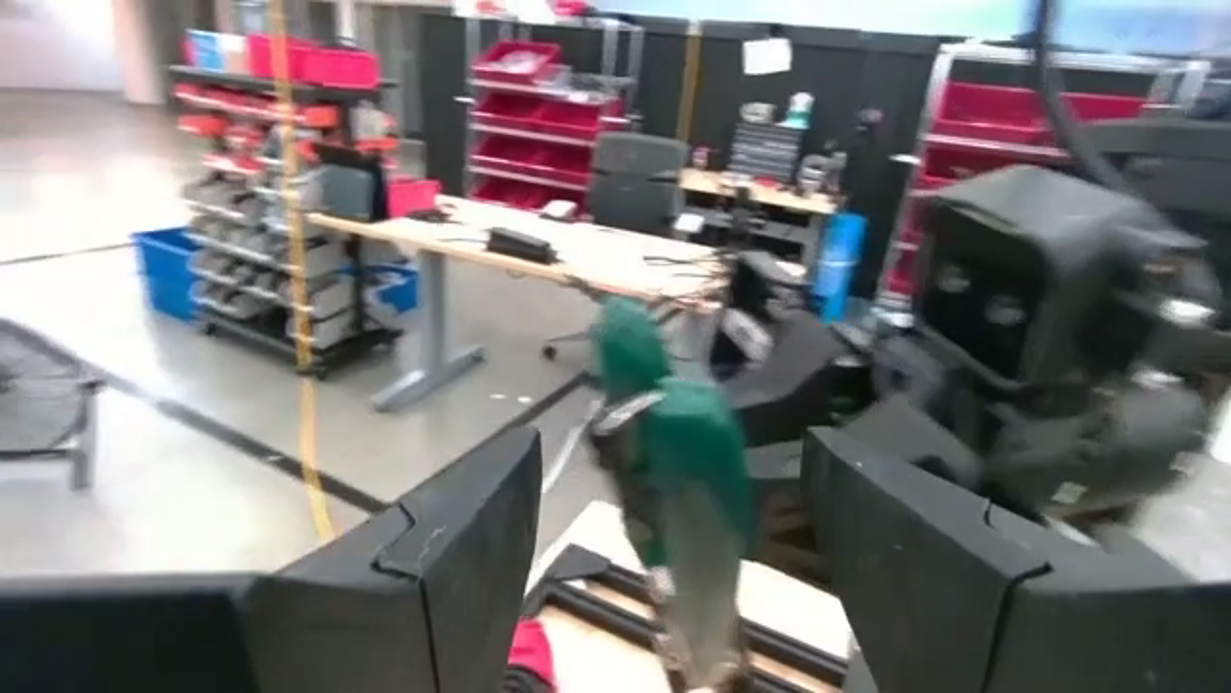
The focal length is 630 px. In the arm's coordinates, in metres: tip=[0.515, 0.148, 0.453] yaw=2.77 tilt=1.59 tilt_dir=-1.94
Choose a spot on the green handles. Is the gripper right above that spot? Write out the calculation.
Green handles: at (674, 462)
Where the gripper would land: (678, 460)
Error right in the image ≈ -0.001 m
Error up in the image ≈ -0.001 m
Image right, in the arm's axes = (cos(yaw), sin(yaw)) = (cos(2.77), sin(2.77)) = (-0.932, 0.363)
Image up, in the arm's axes = (-sin(yaw), cos(yaw)) = (-0.363, -0.932)
Move = error right × image right + error up × image up = -0.001 × (-0.932, 0.363) + (-0.001) × (-0.363, -0.932) = (0.001, 0.001) m
Target = tip + move = (0.515, 0.148) + (0.001, 0.001) = (0.516, 0.149) m
Length of the move = √(0.001² + 0.001²) = 0.001 m
Lined up (within 0.02 m)? 0.001 < 0.02, so yes
